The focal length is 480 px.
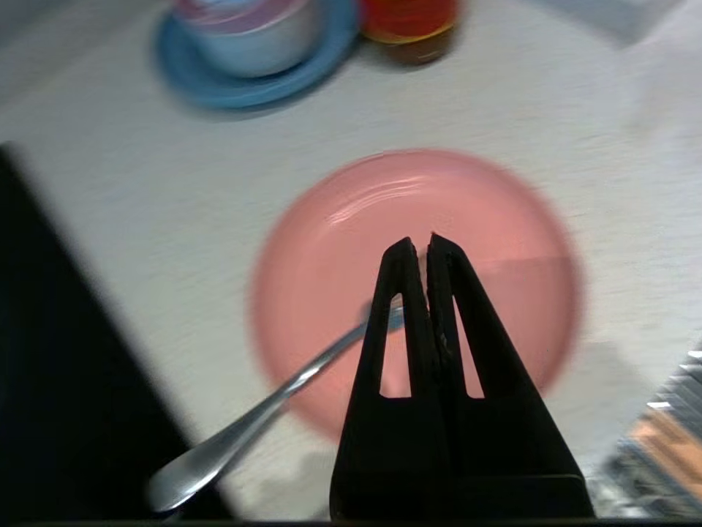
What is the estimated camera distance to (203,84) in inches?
16.48

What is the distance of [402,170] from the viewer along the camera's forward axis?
13.16 inches

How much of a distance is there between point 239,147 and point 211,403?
0.675 feet

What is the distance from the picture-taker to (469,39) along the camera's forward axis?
400 mm

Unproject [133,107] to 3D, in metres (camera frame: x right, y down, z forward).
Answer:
(-0.198, -0.142, 0.445)

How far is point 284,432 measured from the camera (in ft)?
0.933

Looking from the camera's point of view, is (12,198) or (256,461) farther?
(12,198)

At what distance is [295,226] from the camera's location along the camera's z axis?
0.335 meters

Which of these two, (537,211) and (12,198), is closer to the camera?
(537,211)

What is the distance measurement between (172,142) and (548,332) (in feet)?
1.106

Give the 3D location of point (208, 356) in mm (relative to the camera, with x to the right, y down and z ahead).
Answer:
(-94, 62, 317)

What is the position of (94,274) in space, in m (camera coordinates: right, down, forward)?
(-0.192, 0.008, 0.367)

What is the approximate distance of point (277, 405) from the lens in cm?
28.9

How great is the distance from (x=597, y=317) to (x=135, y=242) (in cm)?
33.2

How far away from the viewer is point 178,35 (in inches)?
17.61

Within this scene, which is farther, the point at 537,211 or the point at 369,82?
the point at 369,82

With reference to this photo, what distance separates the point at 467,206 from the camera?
0.314 meters

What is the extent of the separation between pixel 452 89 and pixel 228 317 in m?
0.246

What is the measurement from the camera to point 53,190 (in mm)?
417

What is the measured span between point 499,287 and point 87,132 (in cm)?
38.7

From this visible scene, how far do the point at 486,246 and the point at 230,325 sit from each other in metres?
0.178
